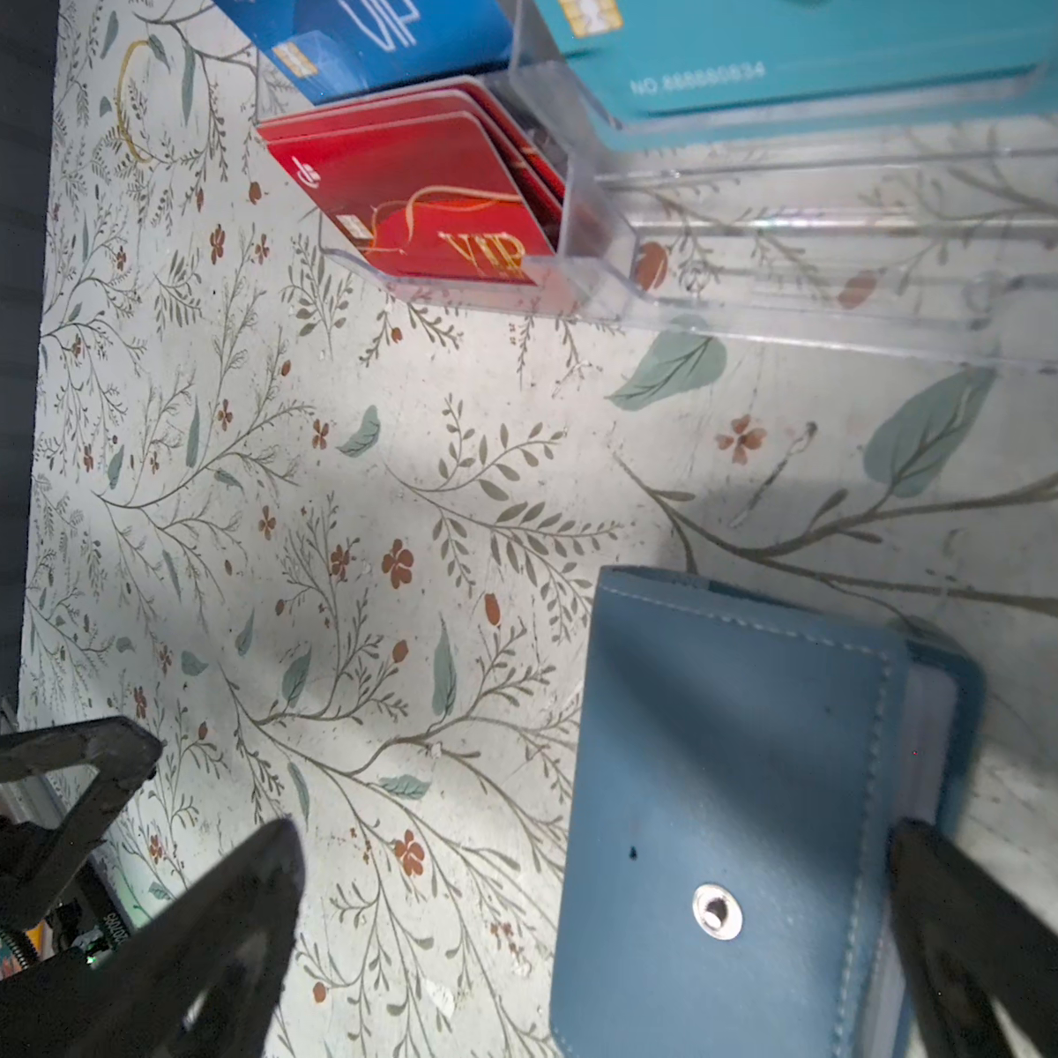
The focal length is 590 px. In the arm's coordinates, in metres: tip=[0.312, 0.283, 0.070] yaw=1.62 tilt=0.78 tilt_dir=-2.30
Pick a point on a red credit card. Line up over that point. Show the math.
Red credit card: pixel (413, 189)
Where the gripper would land: (665, 799)
Error right in the image ≈ -0.066 m
Error up in the image ≈ 0.130 m
Image right, in the arm's axes = (cos(yaw), sin(yaw)) = (cos(1.62), sin(1.62)) = (-0.049, 0.999)
Image up, in the arm's axes = (-sin(yaw), cos(yaw)) = (-0.999, -0.049)
Move = error right × image right + error up × image up = -0.066 × (-0.049, 0.999) + 0.130 × (-0.999, -0.049) = (-0.127, -0.072) m
New position = tip + move = (0.312, 0.283) + (-0.127, -0.072) = (0.185, 0.211) m
Length of the move = √((-0.127)² + (-0.072)²) = 0.146 m
Lined up to begin with (within 0.02 m)? 0.146 ≥ 0.02, so no
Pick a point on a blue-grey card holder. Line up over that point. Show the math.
Blue-grey card holder: pixel (778, 725)
Where the gripper would land: (665, 799)
Error right in the image ≈ 0.023 m
Error up in the image ≈ 0.017 m
Image right, in the arm's axes = (cos(yaw), sin(yaw)) = (cos(1.62), sin(1.62)) = (-0.049, 0.999)
Image up, in the arm's axes = (-sin(yaw), cos(yaw)) = (-0.999, -0.049)
Move = error right × image right + error up × image up = 0.023 × (-0.049, 0.999) + 0.017 × (-0.999, -0.049) = (-0.018, 0.022) m
New position = tip + move = (0.312, 0.283) + (-0.018, 0.022) = (0.294, 0.305) m
Length of the move = √((-0.018)² + 0.022²) = 0.028 m
Lined up to begin with (within 0.02 m)? 0.028 ≥ 0.02, so no
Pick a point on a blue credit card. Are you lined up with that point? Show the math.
Blue credit card: pixel (343, 46)
Where the gripper would land: (665, 799)
Error right in the image ≈ -0.073 m
Error up in the image ≈ 0.160 m
Image right, in the arm's axes = (cos(yaw), sin(yaw)) = (cos(1.62), sin(1.62)) = (-0.049, 0.999)
Image up, in the arm's axes = (-sin(yaw), cos(yaw)) = (-0.999, -0.049)
Move = error right × image right + error up × image up = -0.073 × (-0.049, 0.999) + 0.160 × (-0.999, -0.049) = (-0.156, -0.081) m
New position = tip + move = (0.312, 0.283) + (-0.156, -0.081) = (0.156, 0.202) m
Length of the move = √((-0.156)² + (-0.081)²) = 0.176 m
Lined up (within 0.02 m)? 0.176 ≥ 0.02, so no
